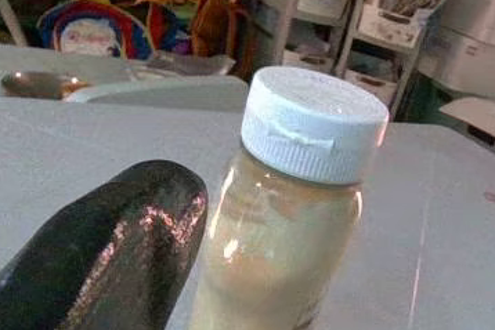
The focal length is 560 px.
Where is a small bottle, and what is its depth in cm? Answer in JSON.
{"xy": [289, 210], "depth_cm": 15.2}
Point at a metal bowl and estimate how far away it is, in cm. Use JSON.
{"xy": [21, 83], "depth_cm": 108.0}
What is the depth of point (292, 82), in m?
0.161
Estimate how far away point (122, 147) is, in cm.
41.4
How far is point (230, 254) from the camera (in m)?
0.155
